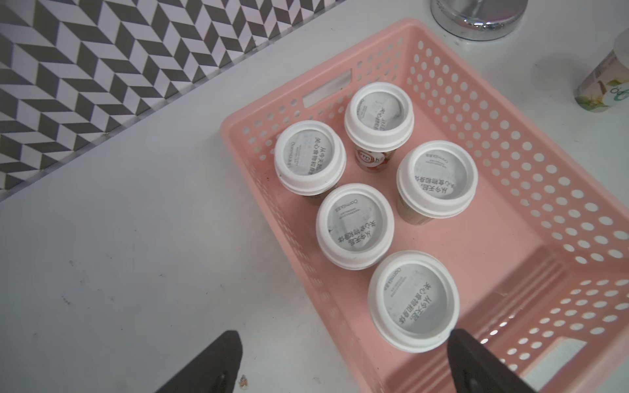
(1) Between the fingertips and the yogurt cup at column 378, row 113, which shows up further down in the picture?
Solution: The fingertips are further down in the picture.
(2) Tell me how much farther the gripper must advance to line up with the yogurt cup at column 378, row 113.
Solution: About 0.192 m along the axis.
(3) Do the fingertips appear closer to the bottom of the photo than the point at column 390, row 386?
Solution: No.
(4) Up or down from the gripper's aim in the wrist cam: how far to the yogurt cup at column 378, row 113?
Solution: Target offset 0.068 m up.
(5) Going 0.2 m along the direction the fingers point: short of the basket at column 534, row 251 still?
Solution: No.
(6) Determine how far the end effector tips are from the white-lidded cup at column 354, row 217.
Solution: The white-lidded cup at column 354, row 217 is 0.117 m away.
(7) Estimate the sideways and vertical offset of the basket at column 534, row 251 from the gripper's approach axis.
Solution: Move 0.231 m right and 0.065 m down.
